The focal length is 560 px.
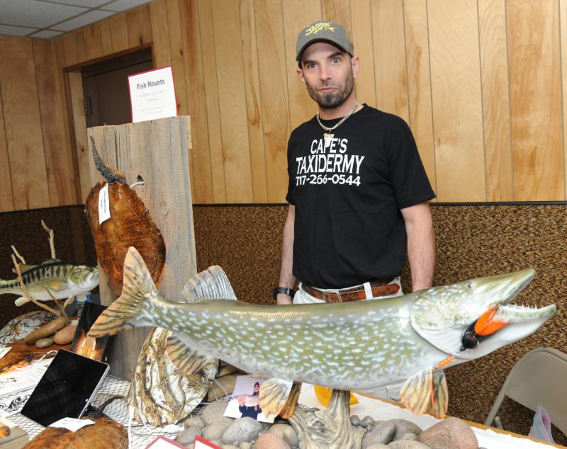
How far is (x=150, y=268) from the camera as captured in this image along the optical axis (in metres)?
1.59

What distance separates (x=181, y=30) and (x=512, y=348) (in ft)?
7.76

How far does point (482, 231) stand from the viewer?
205 centimetres

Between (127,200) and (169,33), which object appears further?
(169,33)

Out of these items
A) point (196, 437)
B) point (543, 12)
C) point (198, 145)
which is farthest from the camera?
point (198, 145)

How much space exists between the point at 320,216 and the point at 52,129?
3.16 m

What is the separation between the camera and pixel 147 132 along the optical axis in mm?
1626

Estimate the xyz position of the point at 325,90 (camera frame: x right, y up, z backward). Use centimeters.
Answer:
(12, 38, -158)

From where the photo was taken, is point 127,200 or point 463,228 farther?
point 463,228

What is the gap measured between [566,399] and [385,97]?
1287 mm

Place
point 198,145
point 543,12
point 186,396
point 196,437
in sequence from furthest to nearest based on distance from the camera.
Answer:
1. point 198,145
2. point 543,12
3. point 186,396
4. point 196,437

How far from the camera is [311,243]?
5.45 ft

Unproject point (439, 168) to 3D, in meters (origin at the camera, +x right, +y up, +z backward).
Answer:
(0.60, 0.21, -2.15)

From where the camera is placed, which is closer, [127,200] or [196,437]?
[196,437]

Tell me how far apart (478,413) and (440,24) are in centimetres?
145

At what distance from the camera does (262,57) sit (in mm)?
2768

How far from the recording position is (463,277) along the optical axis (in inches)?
82.4

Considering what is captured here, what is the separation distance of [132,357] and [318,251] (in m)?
0.66

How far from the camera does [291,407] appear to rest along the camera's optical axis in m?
1.02

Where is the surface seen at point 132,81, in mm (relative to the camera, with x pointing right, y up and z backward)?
(-431, 406, -1607)

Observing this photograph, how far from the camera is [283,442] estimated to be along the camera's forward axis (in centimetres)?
113

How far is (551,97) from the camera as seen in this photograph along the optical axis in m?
1.85

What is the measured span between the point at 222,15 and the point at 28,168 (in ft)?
6.52
